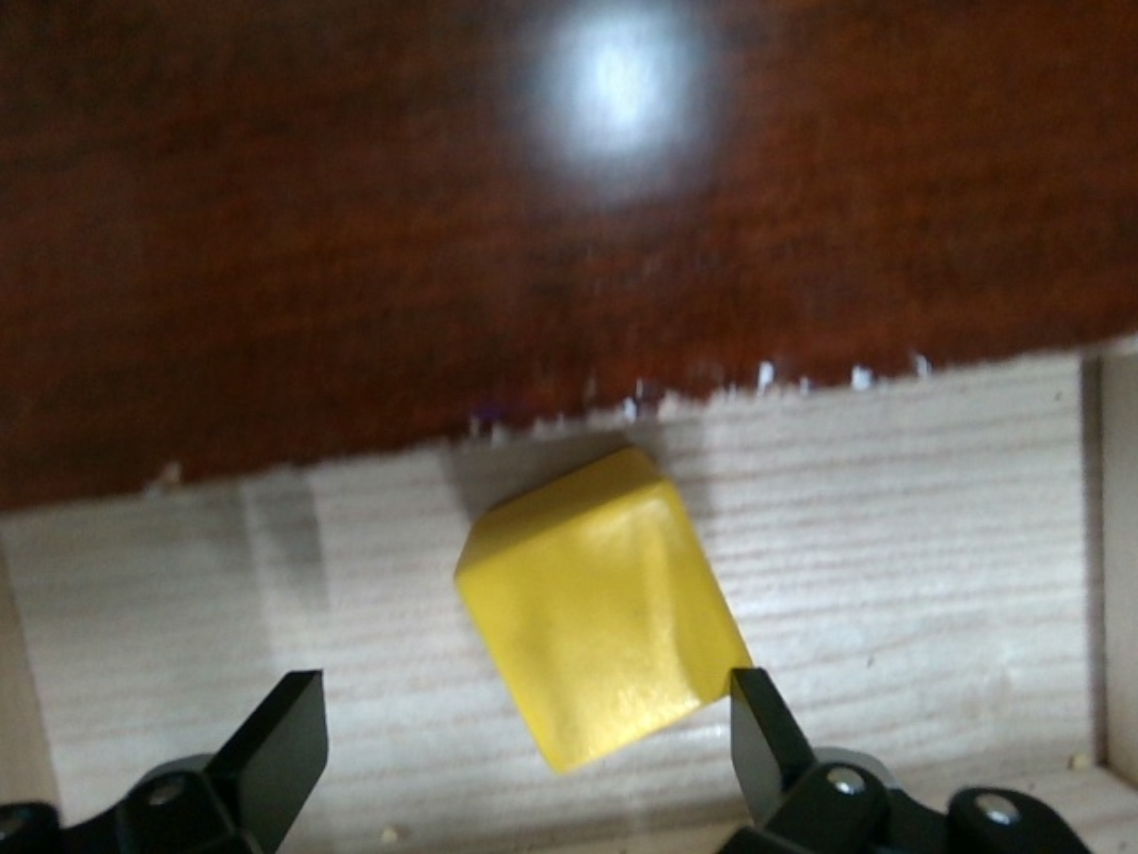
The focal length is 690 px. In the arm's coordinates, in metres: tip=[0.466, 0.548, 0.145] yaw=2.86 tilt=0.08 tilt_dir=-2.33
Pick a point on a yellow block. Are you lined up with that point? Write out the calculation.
Yellow block: at (587, 582)
Where the gripper would land: (528, 680)
Gap right in the picture ≈ 0.013 m
Gap up in the picture ≈ 0.030 m
Picture right, in the arm's axes = (cos(yaw), sin(yaw)) = (cos(2.86), sin(2.86)) = (-0.961, 0.278)
Picture up, in the arm's axes = (-sin(yaw), cos(yaw)) = (-0.278, -0.961)
Move = gap right × picture right + gap up × picture up = 0.013 × (-0.961, 0.278) + 0.030 × (-0.278, -0.961) = (-0.021, -0.025) m
Target = tip + move = (0.466, 0.548) + (-0.021, -0.025) = (0.445, 0.523) m
Distance to move = √((-0.021)² + (-0.025)²) = 0.033 m
Lined up (within 0.02 m)? 0.033 ≥ 0.02, so no
